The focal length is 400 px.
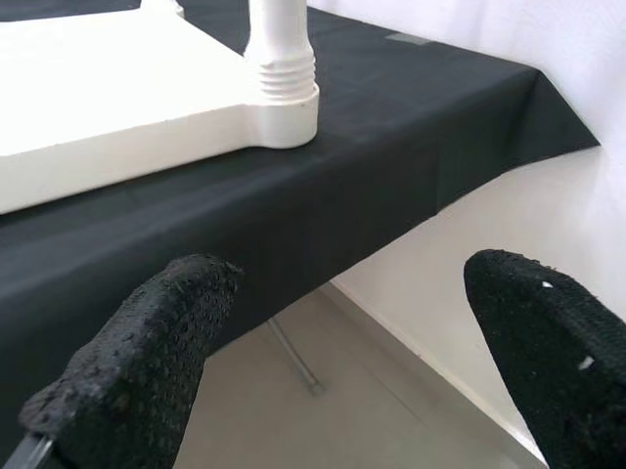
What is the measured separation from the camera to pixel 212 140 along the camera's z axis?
0.270m

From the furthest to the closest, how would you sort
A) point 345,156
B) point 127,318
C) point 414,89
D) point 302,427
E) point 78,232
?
point 302,427
point 414,89
point 345,156
point 78,232
point 127,318

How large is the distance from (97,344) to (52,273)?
0.545ft

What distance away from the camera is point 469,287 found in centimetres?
10.1

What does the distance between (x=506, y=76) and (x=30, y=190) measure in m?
0.405

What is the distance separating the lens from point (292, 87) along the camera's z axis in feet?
0.870

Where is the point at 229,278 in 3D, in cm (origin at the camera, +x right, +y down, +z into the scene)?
(-2.1, 1.1, 9.8)

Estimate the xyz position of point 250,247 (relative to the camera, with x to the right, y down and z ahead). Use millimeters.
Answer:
(-41, 10, 249)

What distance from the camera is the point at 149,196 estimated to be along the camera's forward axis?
241 mm

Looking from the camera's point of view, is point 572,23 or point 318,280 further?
point 572,23

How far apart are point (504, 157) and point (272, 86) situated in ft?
0.872

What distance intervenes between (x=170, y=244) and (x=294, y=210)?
8.1cm

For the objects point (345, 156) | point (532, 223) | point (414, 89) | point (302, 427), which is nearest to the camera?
point (345, 156)

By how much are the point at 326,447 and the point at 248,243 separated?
27.26 inches

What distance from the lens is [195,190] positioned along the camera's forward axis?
0.245 m

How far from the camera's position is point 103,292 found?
203 millimetres

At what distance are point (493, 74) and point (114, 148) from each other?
35.0 centimetres

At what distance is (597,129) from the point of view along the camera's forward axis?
42.2 cm

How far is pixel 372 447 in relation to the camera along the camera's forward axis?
2.611 ft

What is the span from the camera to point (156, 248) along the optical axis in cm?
21.5

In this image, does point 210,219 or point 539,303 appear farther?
point 210,219

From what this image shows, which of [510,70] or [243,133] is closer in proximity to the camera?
[243,133]

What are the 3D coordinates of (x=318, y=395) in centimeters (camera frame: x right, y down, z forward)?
(0.2, 35.0, 86.0)
